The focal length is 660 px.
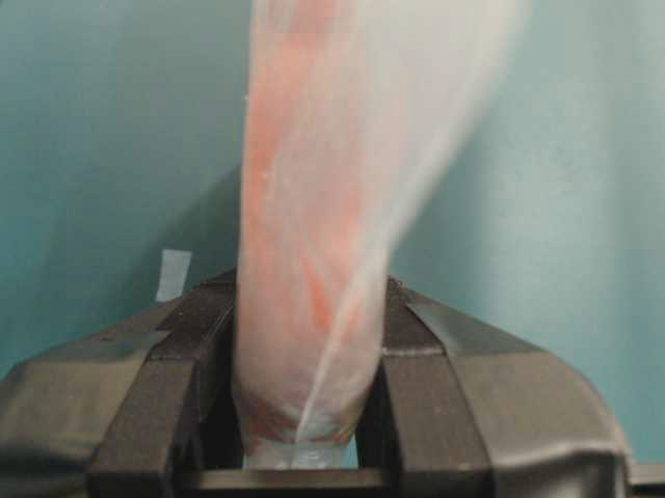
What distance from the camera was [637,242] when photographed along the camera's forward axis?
0.649ft

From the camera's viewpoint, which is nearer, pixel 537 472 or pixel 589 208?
pixel 537 472

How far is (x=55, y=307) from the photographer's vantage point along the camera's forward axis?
7.01 inches

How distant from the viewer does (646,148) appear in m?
0.209

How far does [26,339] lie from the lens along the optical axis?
17.5cm

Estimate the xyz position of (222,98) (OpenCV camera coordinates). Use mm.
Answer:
(-30, -45, 202)

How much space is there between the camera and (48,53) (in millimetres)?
200

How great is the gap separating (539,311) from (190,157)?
4.37 inches

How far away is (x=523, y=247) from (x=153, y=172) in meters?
0.111

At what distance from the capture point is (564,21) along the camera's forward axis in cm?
22.5

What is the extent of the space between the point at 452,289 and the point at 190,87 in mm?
99

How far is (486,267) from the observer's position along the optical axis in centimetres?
19.3

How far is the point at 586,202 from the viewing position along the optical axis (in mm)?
201

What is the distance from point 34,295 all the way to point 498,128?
0.476 ft

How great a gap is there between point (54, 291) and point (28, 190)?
0.102ft

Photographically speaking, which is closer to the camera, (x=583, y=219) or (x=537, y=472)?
(x=537, y=472)

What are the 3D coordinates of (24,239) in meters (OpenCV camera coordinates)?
(-0.082, -0.001, 0.183)

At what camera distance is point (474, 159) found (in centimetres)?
20.4

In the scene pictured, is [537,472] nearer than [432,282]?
Yes

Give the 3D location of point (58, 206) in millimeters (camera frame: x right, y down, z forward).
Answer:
(-74, -11, 187)

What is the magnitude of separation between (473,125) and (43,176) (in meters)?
0.130
